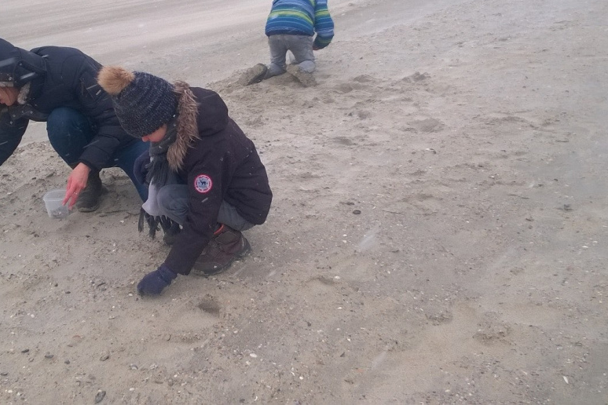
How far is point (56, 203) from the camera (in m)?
3.97
